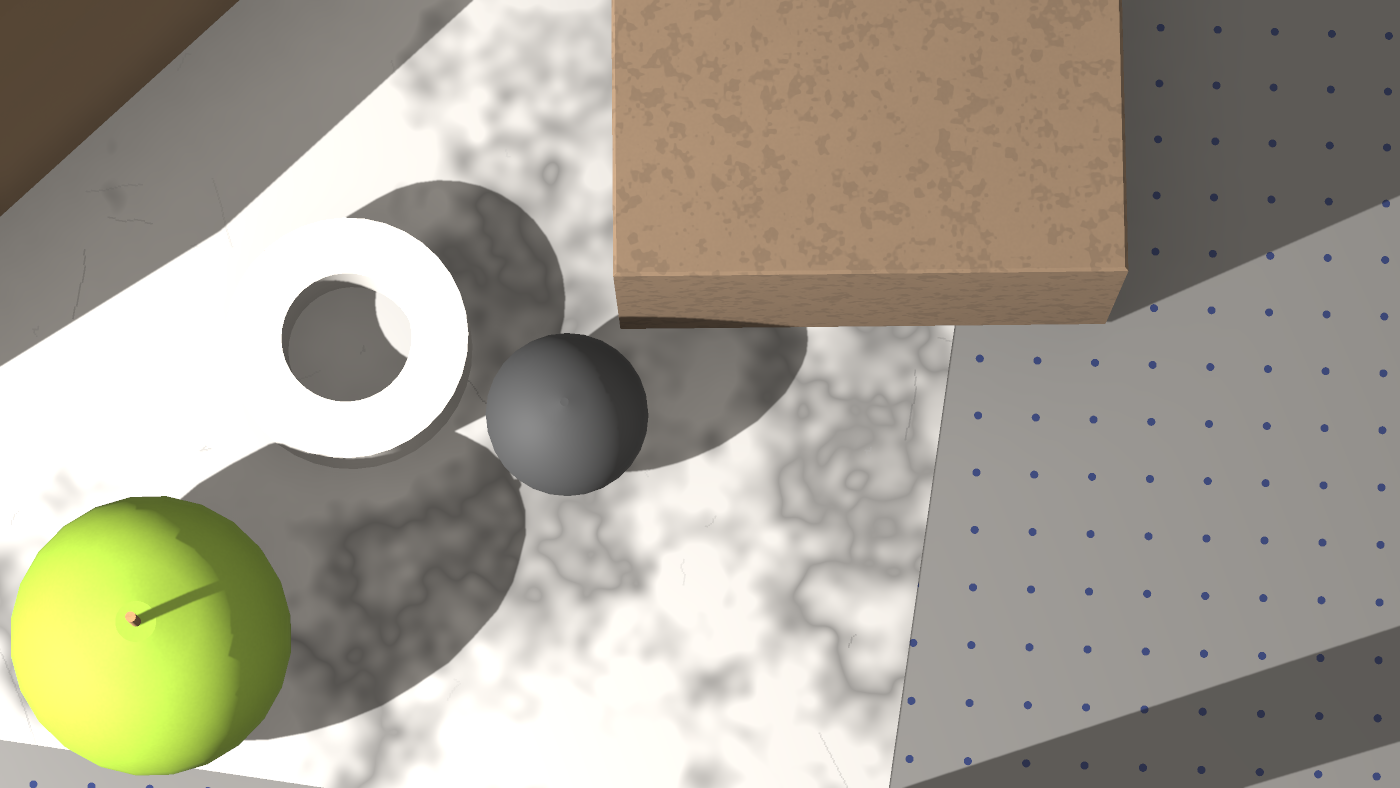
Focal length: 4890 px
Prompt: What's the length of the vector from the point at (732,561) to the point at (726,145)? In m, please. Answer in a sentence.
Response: Measured point to point, the point at (732,561) and the point at (726,145) are 0.1 meters apart.

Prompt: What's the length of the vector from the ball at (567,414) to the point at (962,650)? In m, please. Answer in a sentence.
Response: Measured point to point, the ball at (567,414) and the point at (962,650) are 0.1 meters apart.

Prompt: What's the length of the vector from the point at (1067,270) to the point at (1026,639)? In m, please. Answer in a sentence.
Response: Measured point to point, the point at (1067,270) and the point at (1026,639) are 0.1 meters apart.

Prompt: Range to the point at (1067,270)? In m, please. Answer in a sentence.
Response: The depth of the point at (1067,270) is 1.1 meters.

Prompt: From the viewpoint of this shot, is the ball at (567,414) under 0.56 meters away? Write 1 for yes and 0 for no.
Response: 0

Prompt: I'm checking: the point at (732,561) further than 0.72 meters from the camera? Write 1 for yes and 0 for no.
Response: 1

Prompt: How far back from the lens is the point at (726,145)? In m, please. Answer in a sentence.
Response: The camera's distance to the point at (726,145) comes out to 1.2 meters.

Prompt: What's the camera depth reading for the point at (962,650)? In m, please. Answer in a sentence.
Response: The point at (962,650) is at a depth of 1.2 meters.

